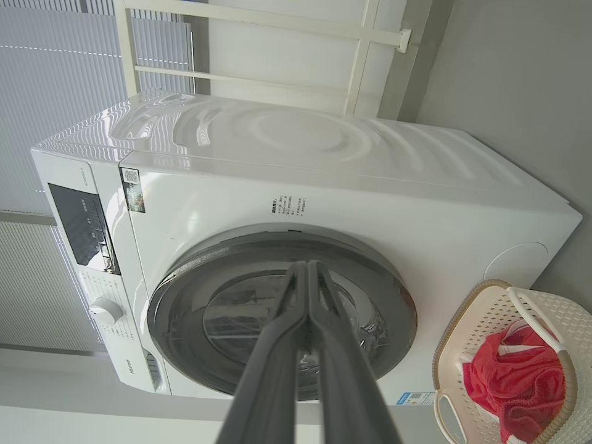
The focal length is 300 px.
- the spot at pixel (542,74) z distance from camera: 54.2 cm
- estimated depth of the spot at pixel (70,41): 96.5 cm
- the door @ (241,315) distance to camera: 55.7 cm
